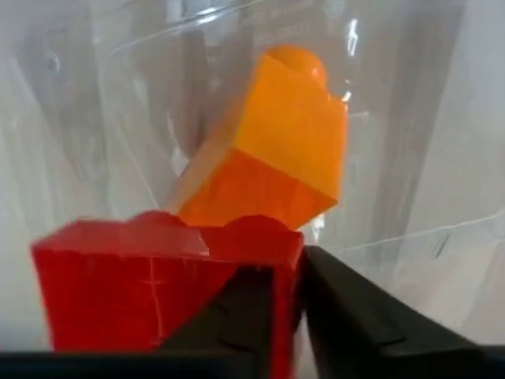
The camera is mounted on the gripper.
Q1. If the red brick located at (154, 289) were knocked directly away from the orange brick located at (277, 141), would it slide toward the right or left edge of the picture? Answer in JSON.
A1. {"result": "left"}

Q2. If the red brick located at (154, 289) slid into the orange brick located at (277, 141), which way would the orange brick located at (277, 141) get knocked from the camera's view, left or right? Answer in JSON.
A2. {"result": "right"}

